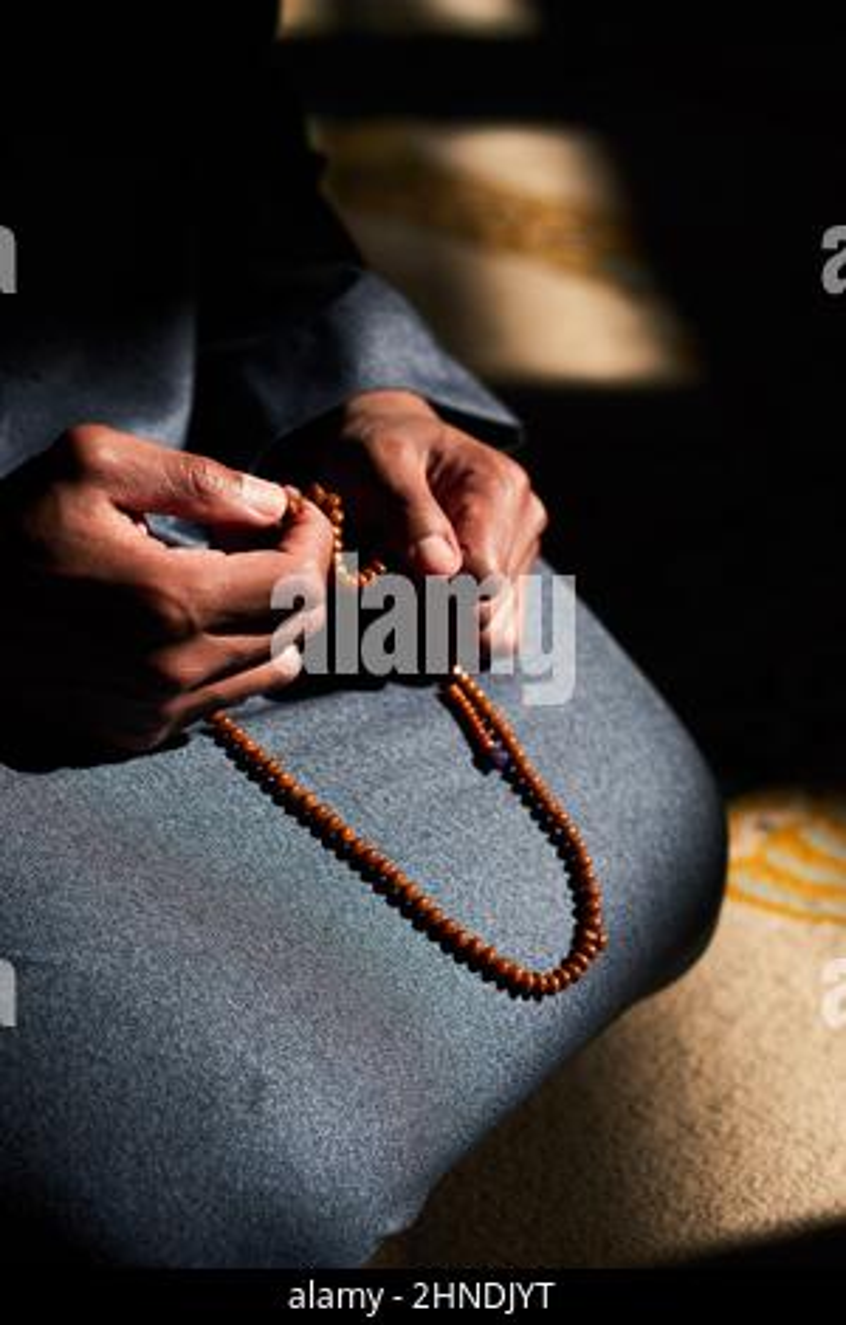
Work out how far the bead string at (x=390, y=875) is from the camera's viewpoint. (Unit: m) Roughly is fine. 0.88 metres
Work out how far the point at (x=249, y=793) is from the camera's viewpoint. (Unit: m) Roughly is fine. 0.89 metres
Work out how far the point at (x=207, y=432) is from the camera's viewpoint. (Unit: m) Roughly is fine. 1.04 metres
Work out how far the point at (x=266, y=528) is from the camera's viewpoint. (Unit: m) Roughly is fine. 0.87 metres
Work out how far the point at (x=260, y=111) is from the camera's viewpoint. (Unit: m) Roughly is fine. 1.06 metres
